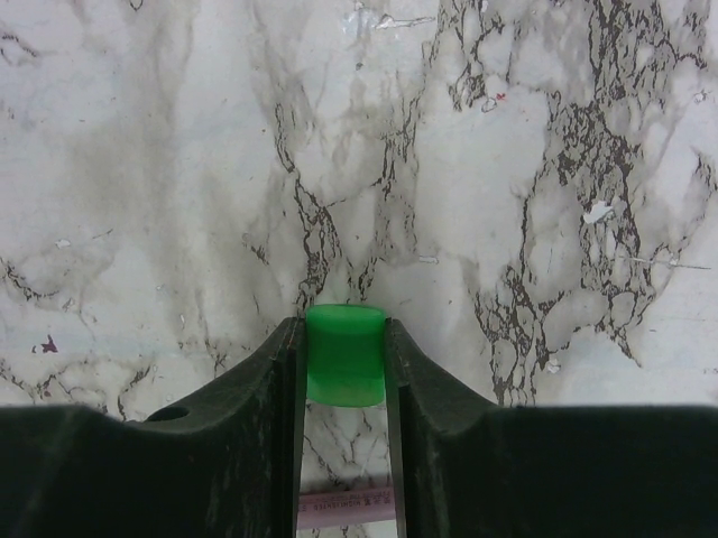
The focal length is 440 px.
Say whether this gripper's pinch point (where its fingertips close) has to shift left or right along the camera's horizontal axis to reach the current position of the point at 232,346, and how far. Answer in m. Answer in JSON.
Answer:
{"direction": "left", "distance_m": 0.040}

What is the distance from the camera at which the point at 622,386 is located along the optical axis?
0.516 ft

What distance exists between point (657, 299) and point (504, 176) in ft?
0.230

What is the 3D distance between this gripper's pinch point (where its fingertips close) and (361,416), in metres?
0.036

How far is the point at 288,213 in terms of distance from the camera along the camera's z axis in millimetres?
146

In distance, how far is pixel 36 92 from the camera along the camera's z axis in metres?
0.138

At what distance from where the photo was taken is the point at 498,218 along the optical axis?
14.5 centimetres

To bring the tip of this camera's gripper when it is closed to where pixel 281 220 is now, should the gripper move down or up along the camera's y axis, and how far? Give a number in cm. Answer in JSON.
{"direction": "up", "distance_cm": 3.7}

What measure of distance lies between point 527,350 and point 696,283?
0.061 m

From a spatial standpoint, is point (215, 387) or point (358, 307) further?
point (358, 307)

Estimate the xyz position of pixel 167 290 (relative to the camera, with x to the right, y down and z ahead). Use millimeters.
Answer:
(-67, 6, 151)

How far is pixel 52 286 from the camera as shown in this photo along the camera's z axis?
5.96 inches

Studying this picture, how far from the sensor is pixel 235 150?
0.142m

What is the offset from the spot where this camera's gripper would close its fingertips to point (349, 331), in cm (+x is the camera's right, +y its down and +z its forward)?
(0.2, -0.1, -1.3)

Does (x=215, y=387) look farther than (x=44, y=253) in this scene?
No

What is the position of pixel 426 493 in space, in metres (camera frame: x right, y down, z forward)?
(0.009, 0.031, 0.061)

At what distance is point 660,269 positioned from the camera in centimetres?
14.9

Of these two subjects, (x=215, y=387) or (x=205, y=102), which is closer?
(x=215, y=387)

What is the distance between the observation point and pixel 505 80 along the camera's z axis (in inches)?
5.38

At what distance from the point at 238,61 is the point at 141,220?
2.39 inches

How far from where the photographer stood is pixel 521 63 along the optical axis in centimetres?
13.6

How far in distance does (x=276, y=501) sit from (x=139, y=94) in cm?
12.6

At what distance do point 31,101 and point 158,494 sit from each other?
0.486ft

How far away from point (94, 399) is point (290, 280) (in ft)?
0.284

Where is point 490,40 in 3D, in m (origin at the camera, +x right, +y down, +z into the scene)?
(0.040, -0.071, 0.134)
